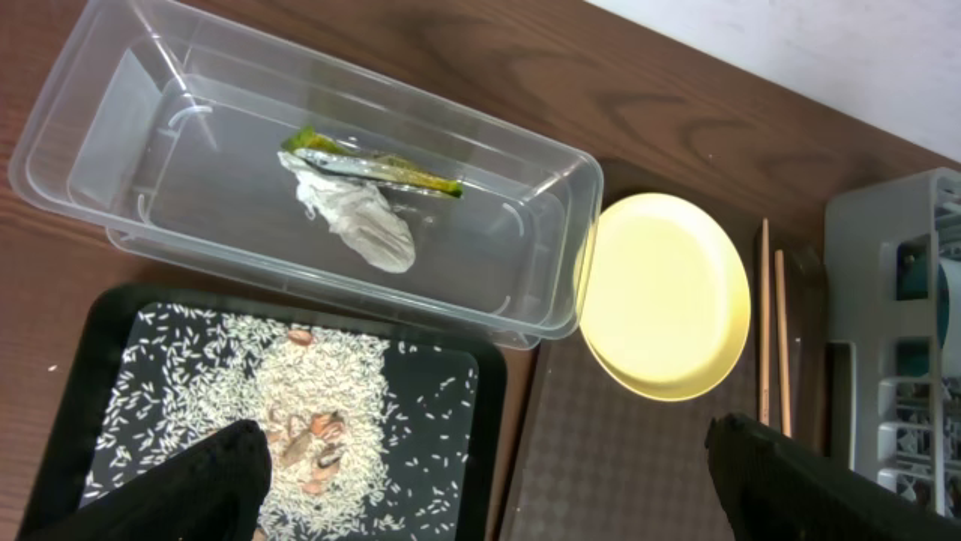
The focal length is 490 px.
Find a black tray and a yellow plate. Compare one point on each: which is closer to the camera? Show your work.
Black tray: pixel (68, 457), depth ~ 29.9 cm
Yellow plate: pixel (665, 317), depth ~ 45.1 cm
Depths: 29.9 < 45.1
Closer to the camera: black tray
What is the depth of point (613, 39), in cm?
49.2
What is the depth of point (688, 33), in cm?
50.6
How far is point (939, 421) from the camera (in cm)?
39.9
